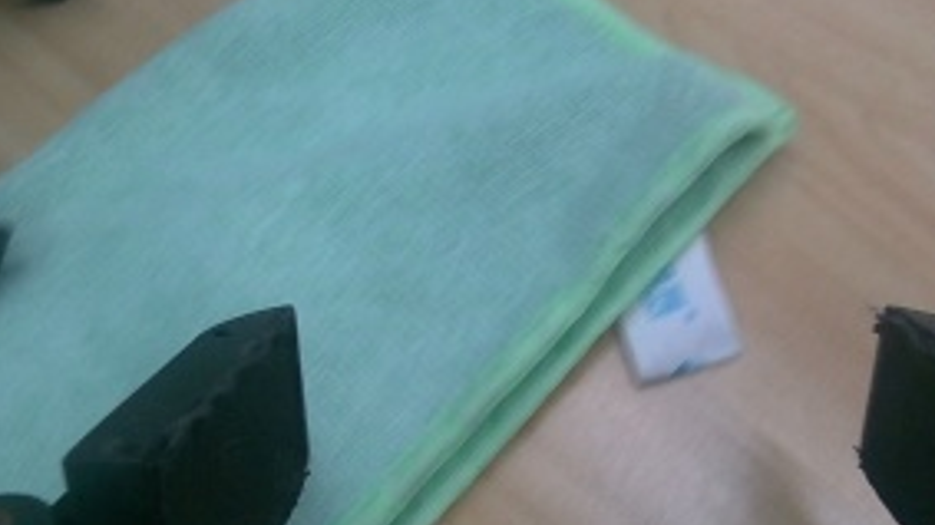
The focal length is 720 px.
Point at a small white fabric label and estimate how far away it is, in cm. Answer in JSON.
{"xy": [678, 335], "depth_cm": 13.6}
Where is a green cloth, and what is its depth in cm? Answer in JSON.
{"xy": [417, 153], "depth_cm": 15.1}
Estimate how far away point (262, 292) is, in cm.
14.0
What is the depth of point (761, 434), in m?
0.128
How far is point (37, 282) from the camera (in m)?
0.146
